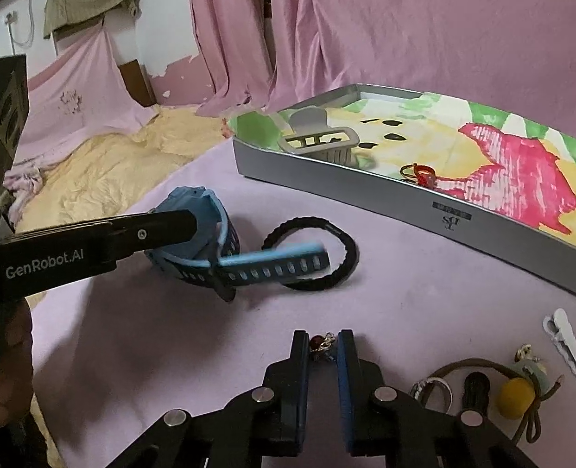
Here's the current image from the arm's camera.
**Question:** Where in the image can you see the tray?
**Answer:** (455,223)

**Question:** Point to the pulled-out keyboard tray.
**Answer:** I don't see any pulled-out keyboard tray in this image.

